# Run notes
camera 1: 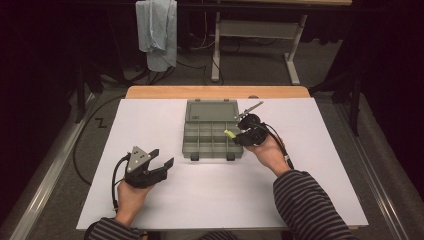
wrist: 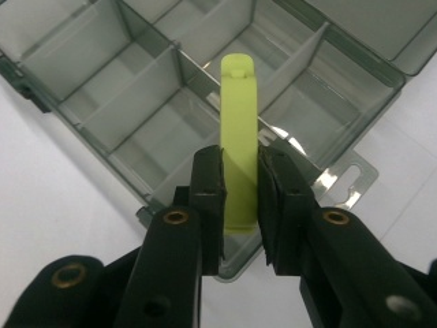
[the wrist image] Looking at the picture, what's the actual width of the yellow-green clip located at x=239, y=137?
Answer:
13 millimeters
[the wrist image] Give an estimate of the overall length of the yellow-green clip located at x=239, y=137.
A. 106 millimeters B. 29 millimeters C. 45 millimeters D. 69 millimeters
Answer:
D
